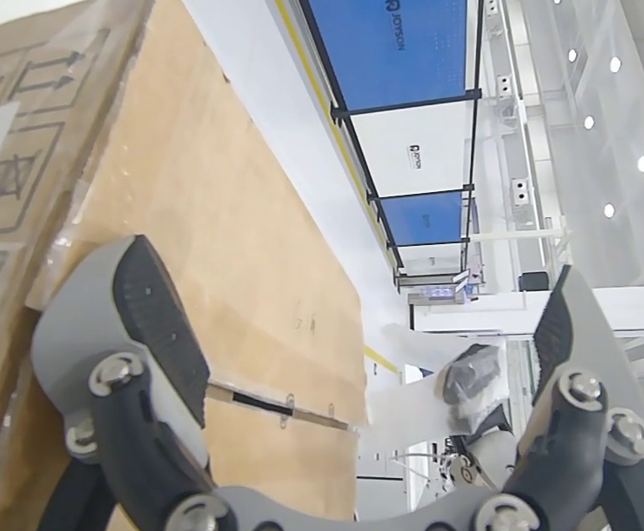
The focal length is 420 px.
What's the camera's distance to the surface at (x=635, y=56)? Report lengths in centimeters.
It's 465.3 cm away.

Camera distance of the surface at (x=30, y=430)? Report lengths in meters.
Depth: 0.089 m.

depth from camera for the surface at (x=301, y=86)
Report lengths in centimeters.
266.0 cm from the camera.

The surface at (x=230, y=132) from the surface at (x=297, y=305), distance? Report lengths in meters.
Straight line: 0.098 m.

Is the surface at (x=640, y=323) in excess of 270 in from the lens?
nope

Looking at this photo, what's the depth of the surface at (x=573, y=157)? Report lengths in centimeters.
The camera is 578.1 cm from the surface at (x=573, y=157).

